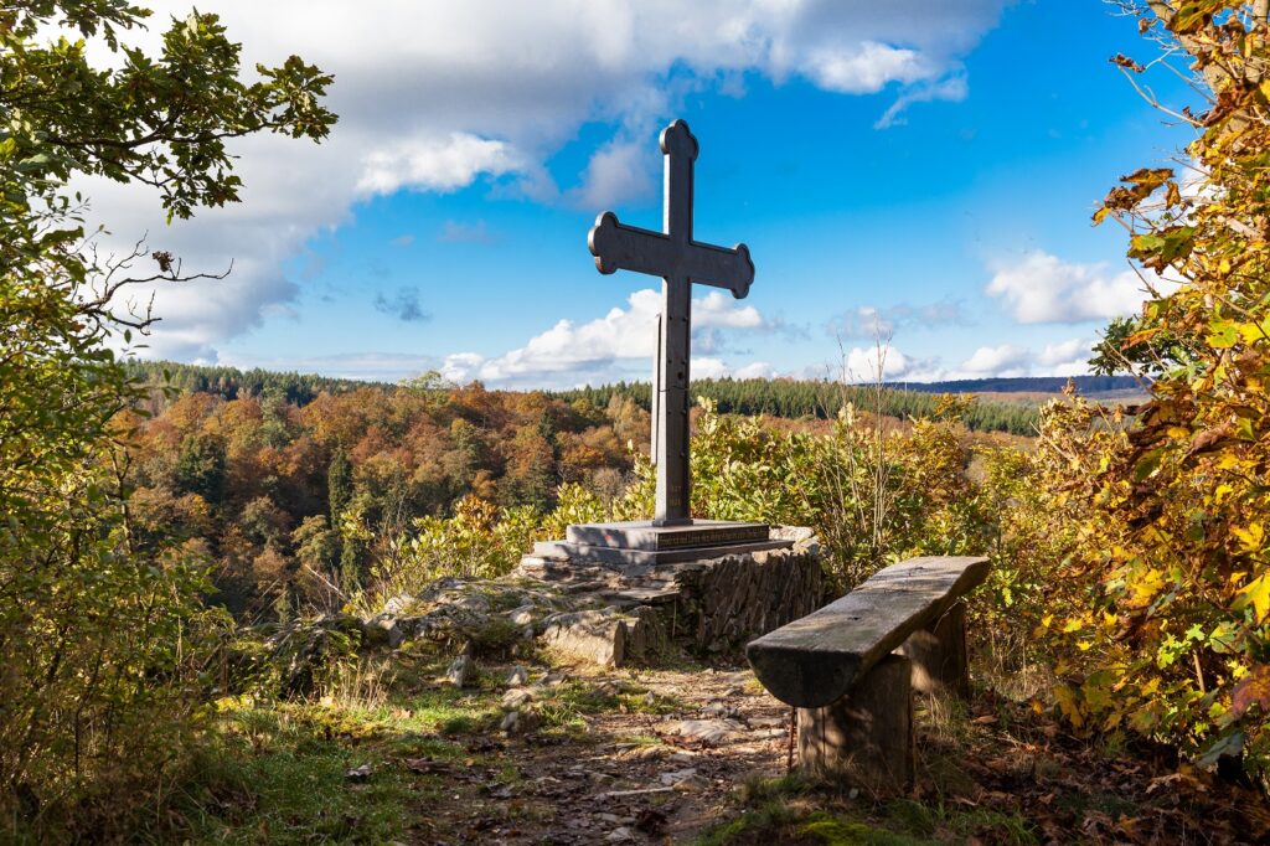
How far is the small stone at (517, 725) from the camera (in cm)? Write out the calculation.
Endpoints: (499, 724), (539, 723)
Physical span: about 21.9 cm
Span in pixels = sqrt((539 - 499)^2 + (724 - 723)^2) = 40 px
Focal length: about 880 px
Distance from the camera = focal length * physical span / span in pixels = 880 * 21.9 / 40 = 481.8 cm
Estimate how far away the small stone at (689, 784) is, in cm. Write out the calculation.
Endpoints: (673, 784), (709, 784)
Physical span: about 16.2 cm
Span in pixels = 709 - 673 = 36 px
Distance from the camera = focal length * physical span / span in pixels = 880 * 16.2 / 36 = 396.0 cm
